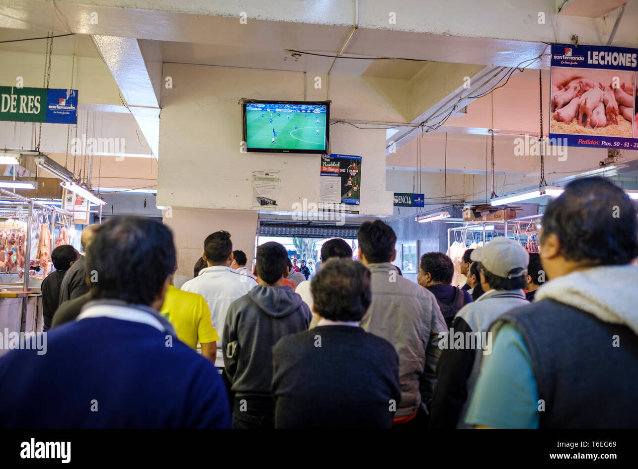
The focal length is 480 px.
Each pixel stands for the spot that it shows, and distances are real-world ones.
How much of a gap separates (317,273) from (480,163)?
9475mm

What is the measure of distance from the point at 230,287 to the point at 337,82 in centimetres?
396

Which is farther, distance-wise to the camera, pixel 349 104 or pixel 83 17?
pixel 349 104

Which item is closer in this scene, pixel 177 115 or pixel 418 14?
pixel 418 14

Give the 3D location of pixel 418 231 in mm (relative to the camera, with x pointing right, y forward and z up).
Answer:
(3737, 17910, 121)

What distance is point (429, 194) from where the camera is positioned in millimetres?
15217

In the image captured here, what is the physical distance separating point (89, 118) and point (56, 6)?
554 centimetres

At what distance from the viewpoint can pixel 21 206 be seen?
9792 mm

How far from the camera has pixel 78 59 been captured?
6060 millimetres

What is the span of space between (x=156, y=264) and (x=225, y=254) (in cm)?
237

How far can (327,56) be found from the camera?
554 cm

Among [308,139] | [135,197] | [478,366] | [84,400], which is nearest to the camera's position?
[84,400]

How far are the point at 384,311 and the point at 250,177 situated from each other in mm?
3860

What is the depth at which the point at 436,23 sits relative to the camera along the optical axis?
4.06 metres

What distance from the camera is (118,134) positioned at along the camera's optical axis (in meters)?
9.08

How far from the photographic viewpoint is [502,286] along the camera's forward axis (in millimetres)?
2352

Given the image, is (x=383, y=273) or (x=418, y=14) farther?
(x=418, y=14)

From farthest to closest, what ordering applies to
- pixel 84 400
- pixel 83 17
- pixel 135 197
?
pixel 135 197 > pixel 83 17 > pixel 84 400

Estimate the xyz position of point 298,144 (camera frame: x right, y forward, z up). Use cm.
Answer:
(-26, 596, 113)

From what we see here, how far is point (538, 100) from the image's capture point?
757cm

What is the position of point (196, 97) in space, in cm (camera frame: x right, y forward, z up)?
(-159, 617, 178)

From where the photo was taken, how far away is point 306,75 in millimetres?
6426

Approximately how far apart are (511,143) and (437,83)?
16.8 feet
